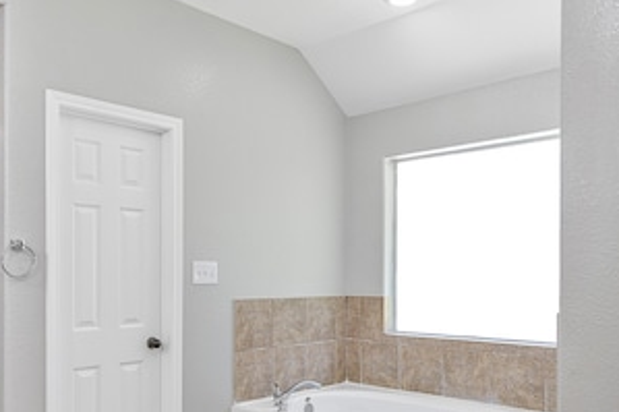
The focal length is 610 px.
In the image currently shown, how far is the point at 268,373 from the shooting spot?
3483mm

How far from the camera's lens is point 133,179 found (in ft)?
9.89

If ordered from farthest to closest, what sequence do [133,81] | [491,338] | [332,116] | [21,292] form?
[332,116] → [491,338] → [133,81] → [21,292]

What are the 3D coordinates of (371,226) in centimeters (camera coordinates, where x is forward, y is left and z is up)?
(408, -40, -15)

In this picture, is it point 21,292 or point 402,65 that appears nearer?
point 21,292

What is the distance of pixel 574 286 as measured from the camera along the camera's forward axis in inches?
85.5

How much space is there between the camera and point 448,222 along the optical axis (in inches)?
152

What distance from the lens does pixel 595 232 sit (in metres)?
2.15

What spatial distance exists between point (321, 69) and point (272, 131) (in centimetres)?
59

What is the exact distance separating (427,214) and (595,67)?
1849 mm

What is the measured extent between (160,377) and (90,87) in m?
1.46

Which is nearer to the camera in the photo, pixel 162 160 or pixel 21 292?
pixel 21 292

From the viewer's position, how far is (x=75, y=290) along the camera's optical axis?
2.74 meters

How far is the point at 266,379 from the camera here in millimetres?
3463

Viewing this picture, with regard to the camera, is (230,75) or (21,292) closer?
(21,292)

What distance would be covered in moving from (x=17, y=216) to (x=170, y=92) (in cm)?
104

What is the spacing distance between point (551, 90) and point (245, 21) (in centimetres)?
170

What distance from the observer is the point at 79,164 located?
2.80m

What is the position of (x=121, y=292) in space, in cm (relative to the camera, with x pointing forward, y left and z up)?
(292, 93, -43)

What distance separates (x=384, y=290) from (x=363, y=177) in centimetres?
78

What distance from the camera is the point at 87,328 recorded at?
2772 millimetres

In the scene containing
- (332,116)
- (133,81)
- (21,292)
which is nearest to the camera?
(21,292)

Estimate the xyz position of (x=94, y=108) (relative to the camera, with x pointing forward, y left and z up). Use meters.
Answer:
(2.78, 0.99, 0.44)
